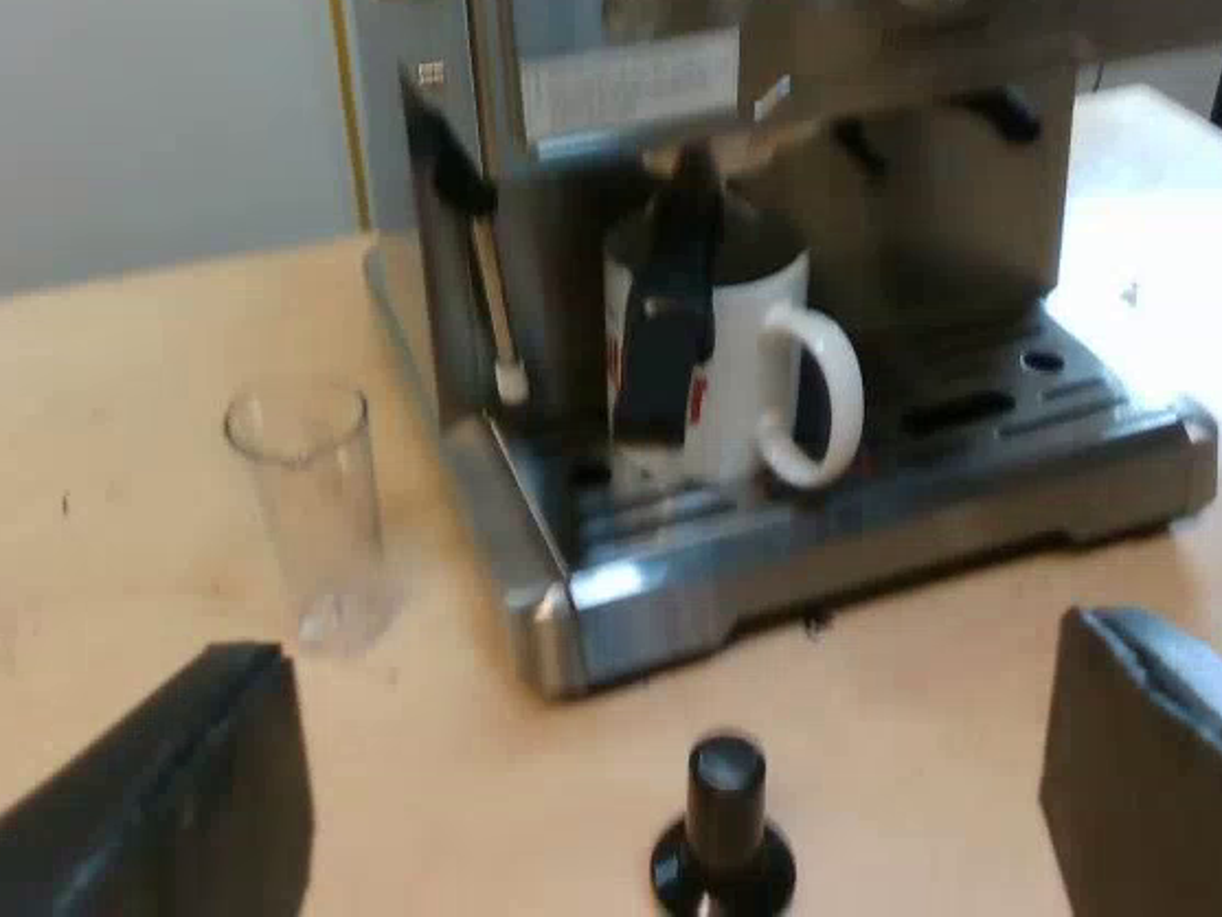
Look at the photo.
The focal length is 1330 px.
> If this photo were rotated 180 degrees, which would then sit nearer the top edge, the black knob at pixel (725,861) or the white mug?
the black knob
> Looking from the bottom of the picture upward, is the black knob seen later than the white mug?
no
